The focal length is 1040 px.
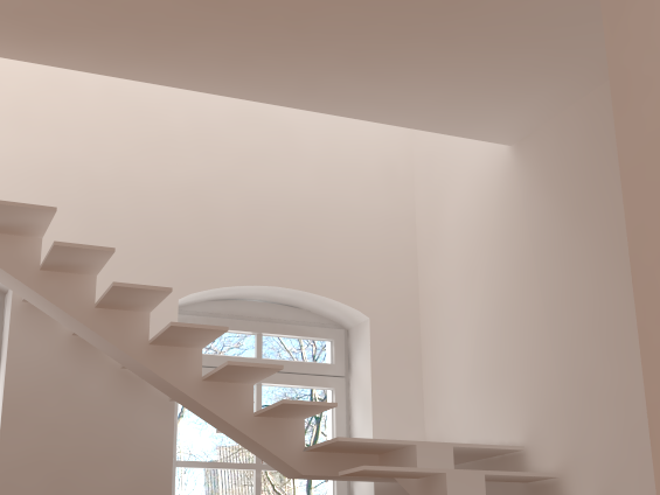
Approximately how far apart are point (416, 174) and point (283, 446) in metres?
2.46

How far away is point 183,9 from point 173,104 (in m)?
2.10

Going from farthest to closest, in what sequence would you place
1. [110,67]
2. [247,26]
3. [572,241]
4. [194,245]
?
[194,245] → [572,241] → [110,67] → [247,26]

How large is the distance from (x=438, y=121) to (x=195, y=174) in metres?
1.70

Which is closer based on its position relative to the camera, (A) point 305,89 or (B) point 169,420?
(A) point 305,89

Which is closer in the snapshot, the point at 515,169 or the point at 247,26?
the point at 247,26

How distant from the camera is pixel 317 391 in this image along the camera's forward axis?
8852 mm

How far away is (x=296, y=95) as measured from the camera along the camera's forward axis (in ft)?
18.1

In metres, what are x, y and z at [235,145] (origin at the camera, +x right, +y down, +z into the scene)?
(-0.63, -0.68, 6.84)

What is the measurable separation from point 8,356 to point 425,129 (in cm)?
271

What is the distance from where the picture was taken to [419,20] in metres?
4.80

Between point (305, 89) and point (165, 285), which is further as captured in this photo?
point (165, 285)

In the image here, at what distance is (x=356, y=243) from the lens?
699 cm

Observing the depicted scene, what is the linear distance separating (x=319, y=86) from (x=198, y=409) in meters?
1.86

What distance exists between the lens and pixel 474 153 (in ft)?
21.6

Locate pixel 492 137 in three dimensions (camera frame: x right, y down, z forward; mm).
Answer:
(949, -646, 6072)

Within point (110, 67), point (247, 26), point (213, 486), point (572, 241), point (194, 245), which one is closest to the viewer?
point (247, 26)

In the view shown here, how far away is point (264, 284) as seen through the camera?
261 inches

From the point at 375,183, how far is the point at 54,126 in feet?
7.24

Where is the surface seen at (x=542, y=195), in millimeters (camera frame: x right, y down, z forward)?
(1194, -293, 5845)

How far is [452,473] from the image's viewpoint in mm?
5173

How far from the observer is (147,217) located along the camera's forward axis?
6.44m

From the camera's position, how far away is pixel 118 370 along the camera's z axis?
20.0 feet
